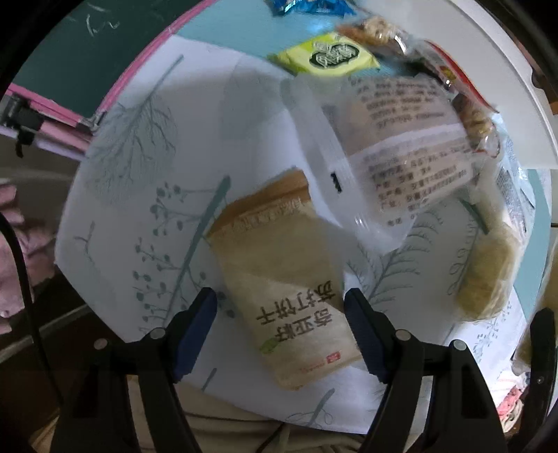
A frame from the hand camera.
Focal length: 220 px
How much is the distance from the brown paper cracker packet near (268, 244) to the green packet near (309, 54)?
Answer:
12.3 centimetres
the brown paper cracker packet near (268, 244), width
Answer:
5.5 centimetres
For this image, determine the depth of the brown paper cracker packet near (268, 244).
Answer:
10.9 centimetres
